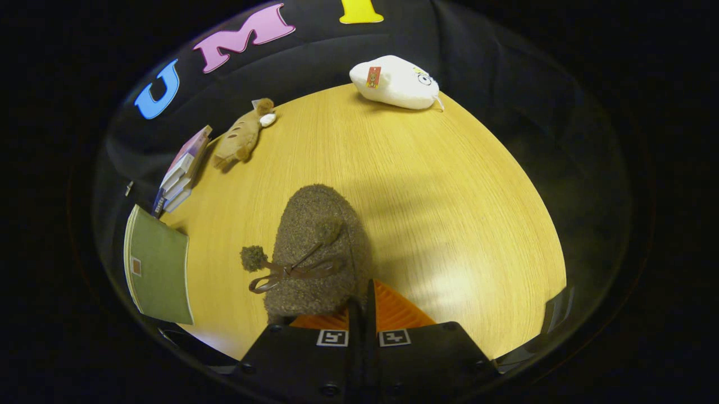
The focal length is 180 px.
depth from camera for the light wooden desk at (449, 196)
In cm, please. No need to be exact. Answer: Roughly 21 cm.
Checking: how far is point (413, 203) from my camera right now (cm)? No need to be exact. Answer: That's 21 cm.
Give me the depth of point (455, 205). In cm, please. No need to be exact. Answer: Close to 20 cm.
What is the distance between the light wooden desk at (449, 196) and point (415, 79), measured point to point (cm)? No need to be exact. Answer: Around 25 cm, point to point.
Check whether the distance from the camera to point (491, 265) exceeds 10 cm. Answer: yep
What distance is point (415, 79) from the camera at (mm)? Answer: Approximately 241 mm.
